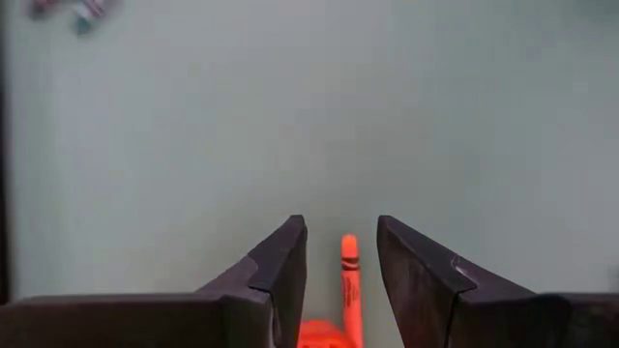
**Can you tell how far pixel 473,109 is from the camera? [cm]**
15 cm

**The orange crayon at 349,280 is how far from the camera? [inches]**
6 in

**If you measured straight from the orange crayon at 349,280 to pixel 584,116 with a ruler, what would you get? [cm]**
13 cm

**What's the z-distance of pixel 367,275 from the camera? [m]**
0.15 m

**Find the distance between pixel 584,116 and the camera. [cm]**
14 cm

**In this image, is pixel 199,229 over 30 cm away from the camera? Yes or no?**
no

